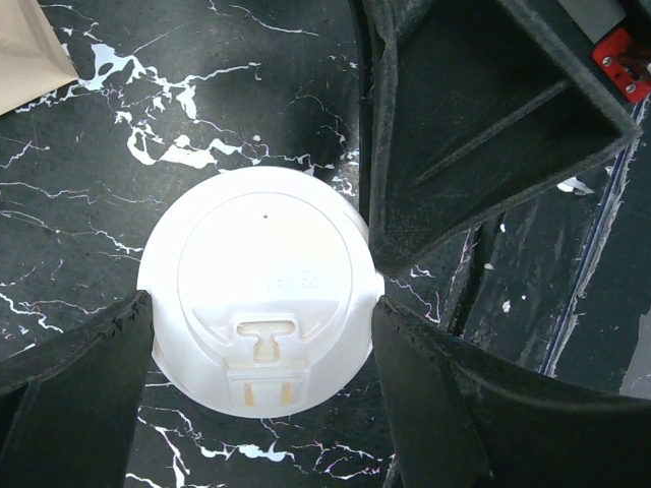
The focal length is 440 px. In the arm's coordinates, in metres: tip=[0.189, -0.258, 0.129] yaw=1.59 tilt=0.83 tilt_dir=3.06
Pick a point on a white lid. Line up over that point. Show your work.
White lid: at (260, 280)
Where the gripper would land: (262, 300)
Gap right in the image: about -0.001 m
Gap up in the image: about 0.007 m
Image right, in the arm's axes = (cos(yaw), sin(yaw)) = (cos(1.59), sin(1.59)) = (-0.019, 1.000)
Image up, in the arm's axes = (-sin(yaw), cos(yaw)) = (-1.000, -0.019)
Move = gap right * image right + gap up * image up = -0.001 * (-0.019, 1.000) + 0.007 * (-1.000, -0.019) = (-0.007, -0.001) m
Goal = tip + move = (0.189, -0.258) + (-0.007, -0.001) = (0.182, -0.259) m
Distance to move = sqrt((-0.007)^2 + (-0.001)^2) = 0.007 m
Lined up before moving (within 0.02 m)? 0.007 < 0.02, so yes
